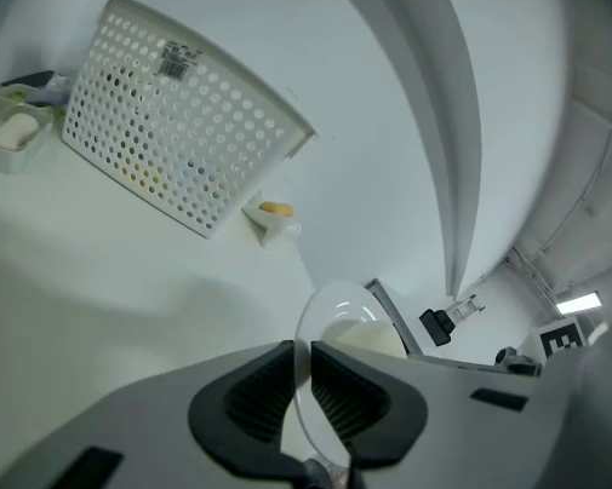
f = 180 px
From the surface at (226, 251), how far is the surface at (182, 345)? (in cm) 16.3 centimeters
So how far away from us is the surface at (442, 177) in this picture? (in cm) 75.8 centimeters
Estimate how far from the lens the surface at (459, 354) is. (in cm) 281.9 centimeters
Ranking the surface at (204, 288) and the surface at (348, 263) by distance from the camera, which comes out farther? the surface at (348, 263)
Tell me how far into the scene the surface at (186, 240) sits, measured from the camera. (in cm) 22.4 centimeters
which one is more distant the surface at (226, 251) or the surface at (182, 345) the surface at (226, 251)
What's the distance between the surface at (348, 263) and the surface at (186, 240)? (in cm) 85.5 centimeters
